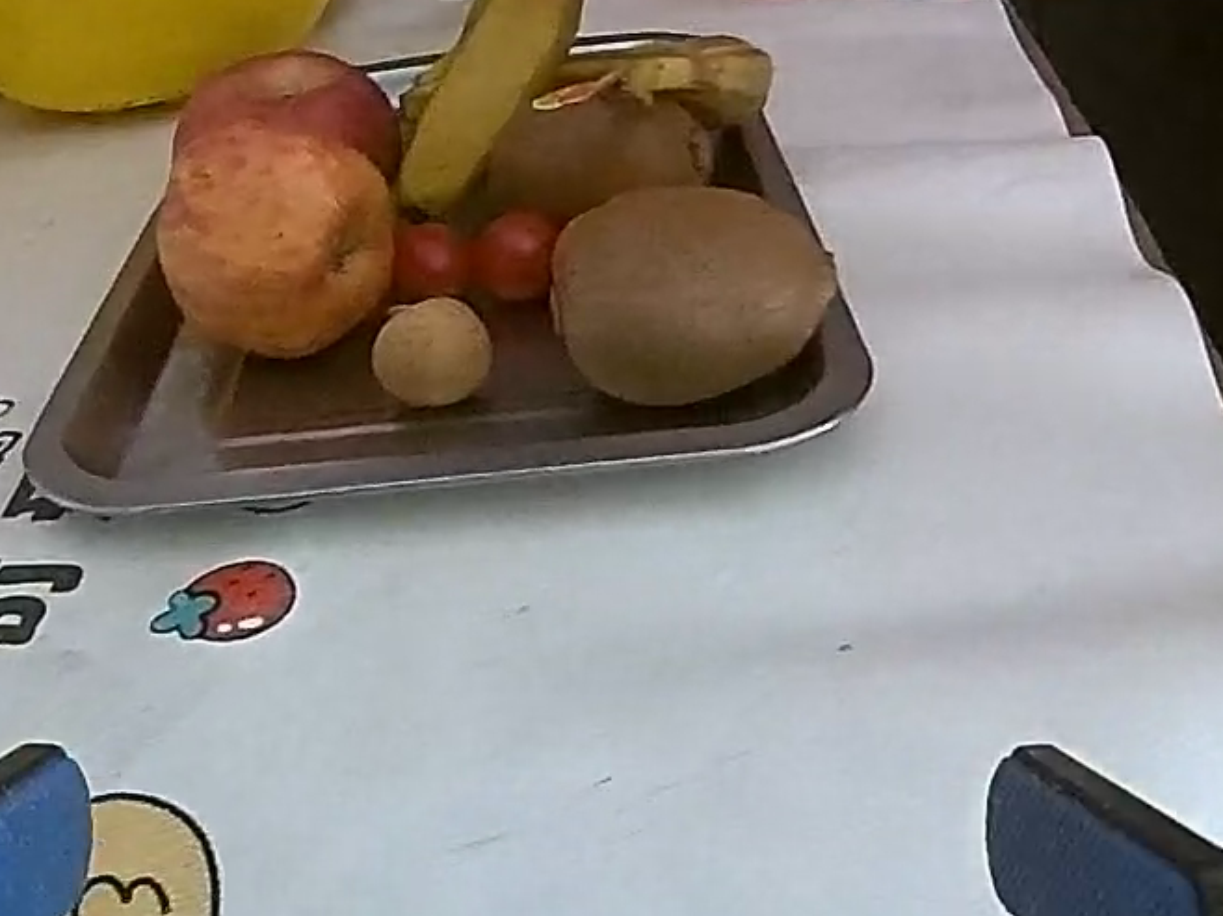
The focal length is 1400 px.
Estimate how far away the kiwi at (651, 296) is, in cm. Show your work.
Physical size: about 6.8 cm
Endpoints: (552, 296), (835, 296)
Apparent size = 835 - 552 = 283 px
Distance = focal length * physical size / apparent size = 1400 * 6.8 / 283 = 33.6 cm
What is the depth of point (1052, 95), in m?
0.507
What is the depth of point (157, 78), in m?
0.571
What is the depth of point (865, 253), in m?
0.400
